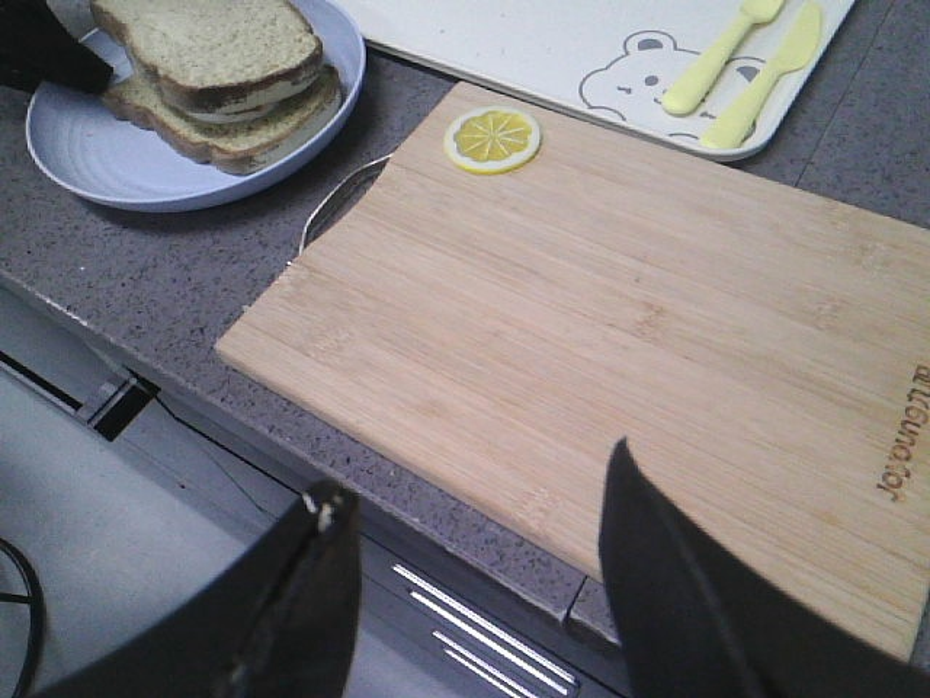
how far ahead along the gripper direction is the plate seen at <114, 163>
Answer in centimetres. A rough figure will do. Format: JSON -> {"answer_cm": 38}
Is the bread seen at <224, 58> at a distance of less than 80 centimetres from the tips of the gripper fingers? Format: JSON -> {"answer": true}
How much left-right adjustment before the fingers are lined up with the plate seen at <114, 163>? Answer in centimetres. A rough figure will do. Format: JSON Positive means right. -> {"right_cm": -23}
